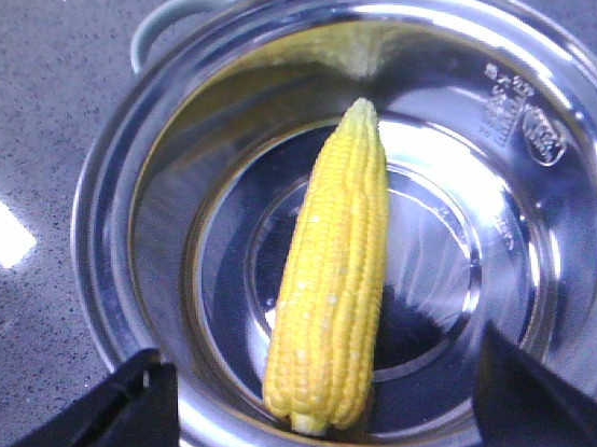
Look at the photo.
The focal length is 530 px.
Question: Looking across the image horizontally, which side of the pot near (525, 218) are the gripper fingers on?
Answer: Left

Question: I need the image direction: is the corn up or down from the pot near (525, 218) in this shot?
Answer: Down

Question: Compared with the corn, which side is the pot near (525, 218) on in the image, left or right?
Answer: Right

